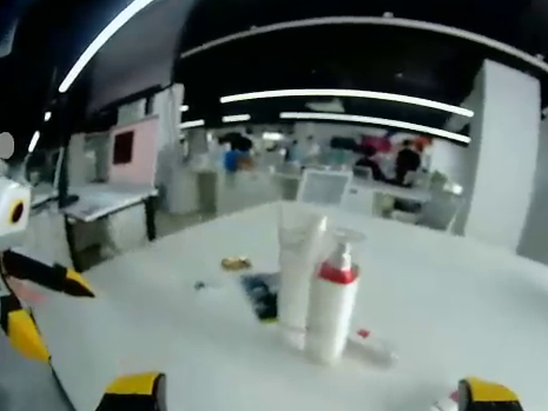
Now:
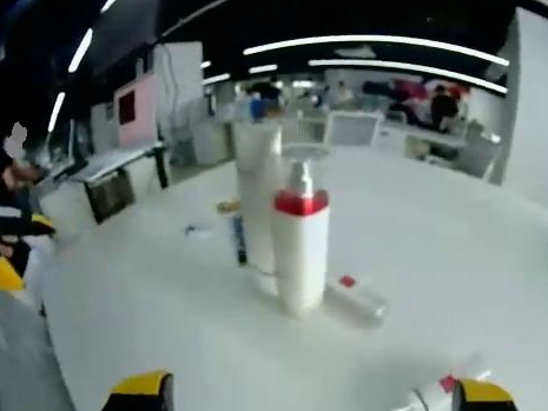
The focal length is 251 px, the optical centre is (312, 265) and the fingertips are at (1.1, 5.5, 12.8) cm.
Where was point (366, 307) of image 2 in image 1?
[382, 352]
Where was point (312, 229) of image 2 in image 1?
[347, 294]
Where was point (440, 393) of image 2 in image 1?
[453, 403]
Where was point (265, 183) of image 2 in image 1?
[309, 256]
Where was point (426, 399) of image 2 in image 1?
[444, 409]
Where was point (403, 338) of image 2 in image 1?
[414, 372]
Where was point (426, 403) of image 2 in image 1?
out of view
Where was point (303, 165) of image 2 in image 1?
[345, 245]
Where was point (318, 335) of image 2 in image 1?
[345, 376]
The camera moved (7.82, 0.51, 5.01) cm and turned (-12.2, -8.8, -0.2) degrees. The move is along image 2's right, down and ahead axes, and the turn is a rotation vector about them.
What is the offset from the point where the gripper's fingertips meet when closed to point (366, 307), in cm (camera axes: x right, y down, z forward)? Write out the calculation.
Same point in image 1: (382, 352)
Lens distortion: too large to triangulate
Depth: about 24.6 cm
Right of the camera = (x - centre x) * depth / focal length = (366 - 312) * 24.6 / 251 = 5.3 cm
Down from the camera = (y - centre y) * depth / focal length = (307 - 265) * 24.6 / 251 = 4.1 cm
Offset = (right, down, depth) - fingertips = (5.3, 4.1, 24.6) - (1.1, 5.5, 12.8) = (4.2, -1.4, 11.8) cm
Between the fingers? no
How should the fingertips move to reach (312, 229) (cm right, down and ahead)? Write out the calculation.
Same point in image 1: (347, 294)
Lens distortion: small
With the camera's turn undone = (347, 294) rotated by (12.2, 8.8, 0.2) degrees = (388, 241)
Parallax in x = 388 - 312 = 76 px
Pixels from centre = 388 - 312 = 76 px
Depth = (focal length * move right - pixels from centre * move ahead) / parallax = (251 * 7.82 - 76 * 5.01) / 76 = (1962.82 - 380.76) / 76 = 1582.06 / 76 = 20.8 cm
Right of the camera = (x - centre x) * depth / focal length = (312 - 312) * 20.8 / 251 = 0.0 cm
Down from the camera = (y - centre y) * depth / focal length = (229 - 265) * 20.8 / 251 = -3.0 cm
Offset = (right, down, depth) - fingertips = (0.0, -3.0, 20.8) - (1.1, 5.5, 12.8) = (-1.1, -8.5, 8.0) cm
Between the fingers? no
